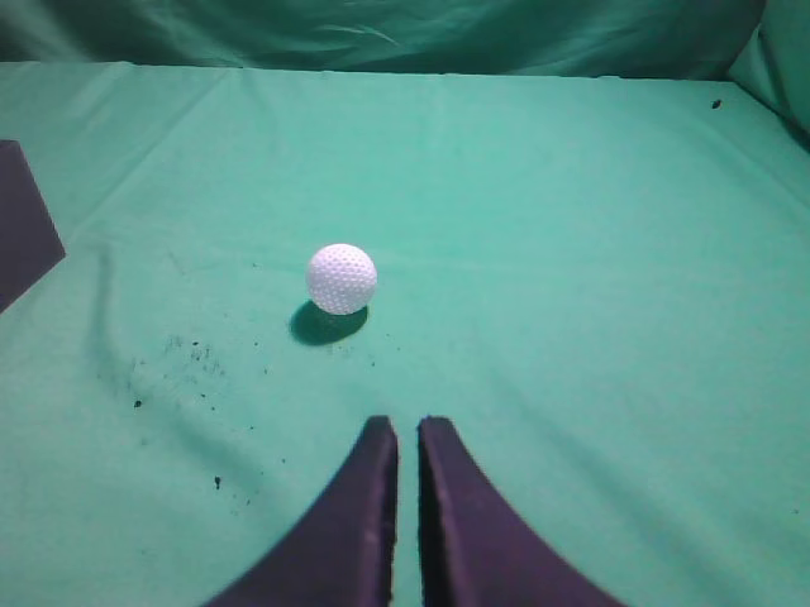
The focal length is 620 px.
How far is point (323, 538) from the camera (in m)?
0.076
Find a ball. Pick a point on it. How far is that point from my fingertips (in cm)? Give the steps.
Where the fingertips would meet: pixel (401, 410), depth ≈ 12.1 cm
Ball: pixel (343, 277), depth ≈ 32.8 cm
Forward = object depth - fingertip depth = 32.8 - 12.1 = 20.7 cm
Right of the fingertips ≈ -3.3 cm
Down from the fingertips ≈ -2.7 cm
Distance = √(forward² + right² + down²) = √(20.7² + (-3.3)² + (-2.7)²) = 21.1 cm
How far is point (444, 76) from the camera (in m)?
0.651
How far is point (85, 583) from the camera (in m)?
0.231
